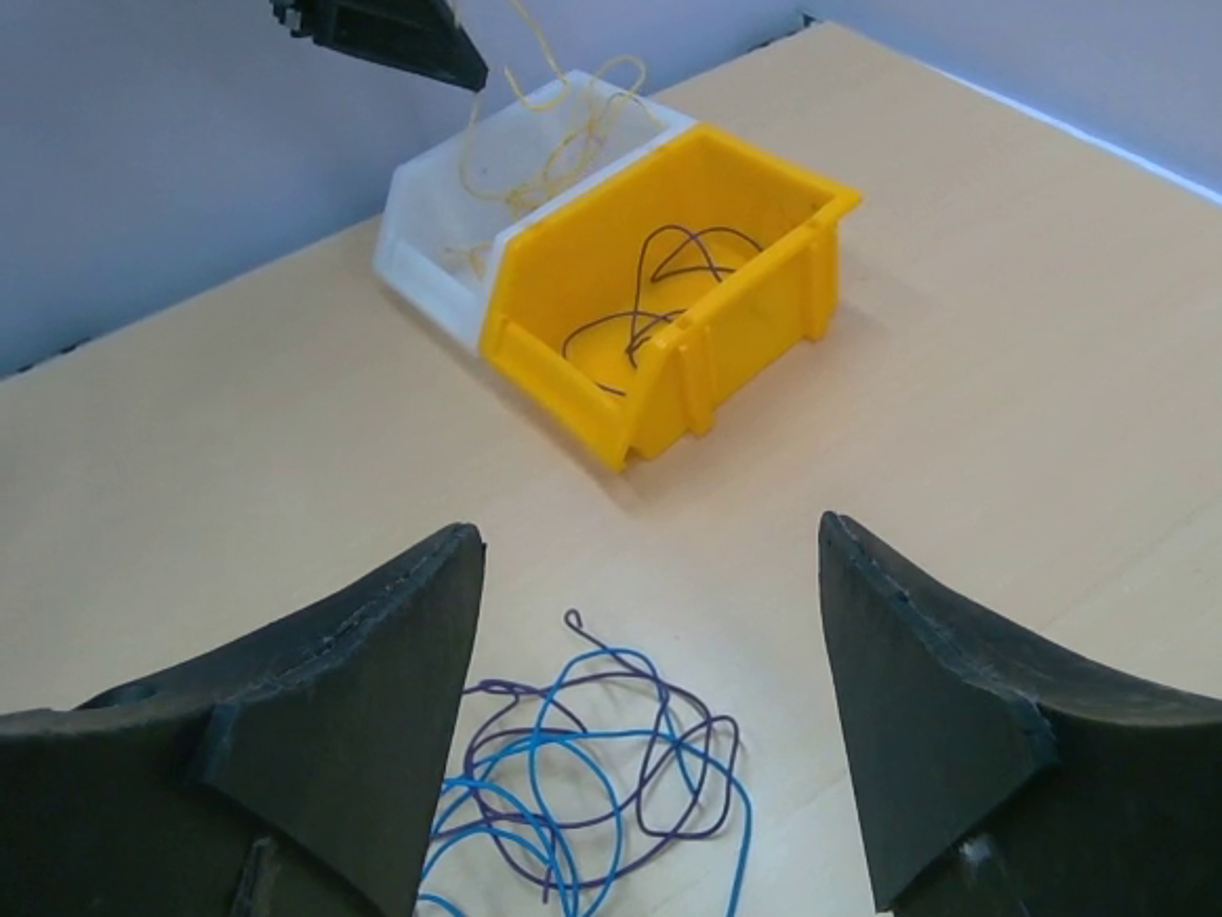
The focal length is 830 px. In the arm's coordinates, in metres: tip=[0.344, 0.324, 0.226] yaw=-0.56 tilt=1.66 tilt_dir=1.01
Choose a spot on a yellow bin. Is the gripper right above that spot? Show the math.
Yellow bin: pixel (642, 299)
Spot straight below the gripper: (734, 884)
Offset right in the picture ≈ -0.037 m
Offset up in the picture ≈ 0.310 m
Picture right, in the arm's axes = (cos(yaw), sin(yaw)) = (cos(-0.56), sin(-0.56)) = (0.847, -0.531)
Picture up, in the arm's axes = (-sin(yaw), cos(yaw)) = (0.531, 0.847)
Move = offset right × picture right + offset up × picture up = -0.037 × (0.847, -0.531) + 0.310 × (0.531, 0.847) = (0.133, 0.282) m
Goal = tip + move = (0.344, 0.324) + (0.133, 0.282) = (0.477, 0.606) m
Length of the move = √(0.133² + 0.282²) = 0.312 m
Lined up (within 0.02 m)? 0.312 ≥ 0.02, so no
